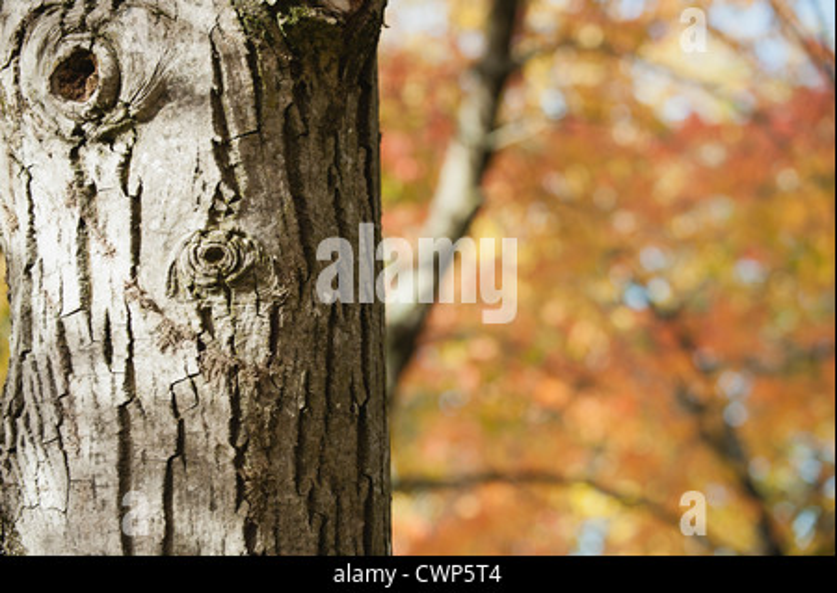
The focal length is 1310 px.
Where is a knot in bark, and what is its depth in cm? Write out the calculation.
Location: (220, 266)
Edge pixels: (170, 272), (272, 264)
Size in pixels = sqrt((272 - 170)^2 + (272 - 264)^2) = 102 px
Actual size ≈ 7.5 cm
Distance = focal length * actual size / size in pixels = 1310 * 7.5 / 102 = 96.3 cm
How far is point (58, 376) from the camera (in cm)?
96.4
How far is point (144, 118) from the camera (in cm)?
96.3
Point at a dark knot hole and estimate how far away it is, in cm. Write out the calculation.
Location: (77, 77)
Edge pixels: (64, 97), (92, 52)
Size in pixels = sqrt((92 - 64)^2 + (97 - 52)^2) = 53 px
Actual size ≈ 3.9 cm
Distance = focal length * actual size / size in pixels = 1310 * 3.9 / 53 = 96.4 cm
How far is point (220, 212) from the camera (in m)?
0.958
